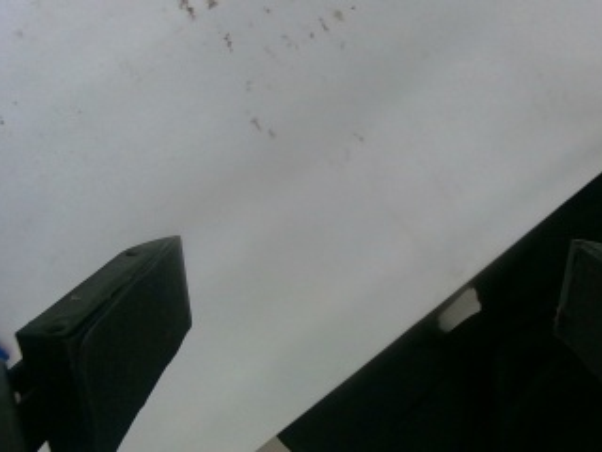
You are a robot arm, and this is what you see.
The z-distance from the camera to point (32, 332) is 6.1 centimetres.
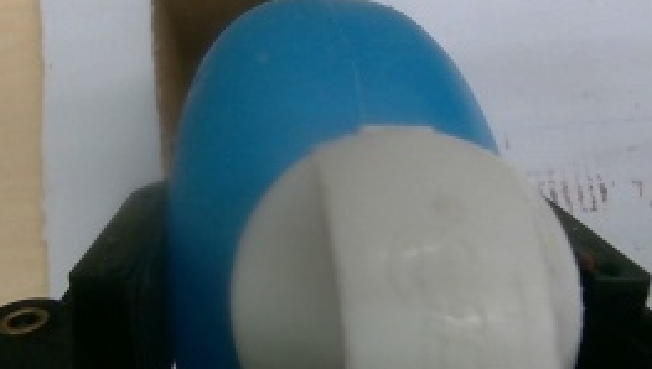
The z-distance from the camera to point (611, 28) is 50.7 centimetres.
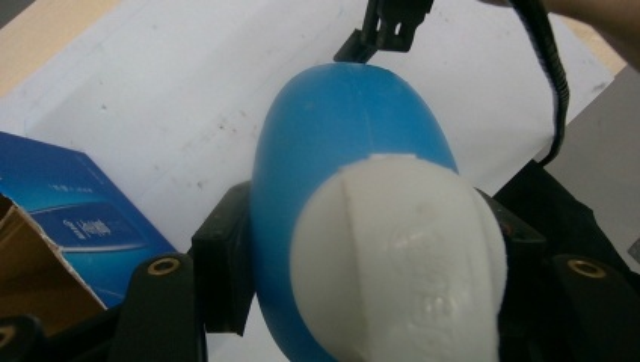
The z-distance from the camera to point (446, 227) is 5.6 centimetres.
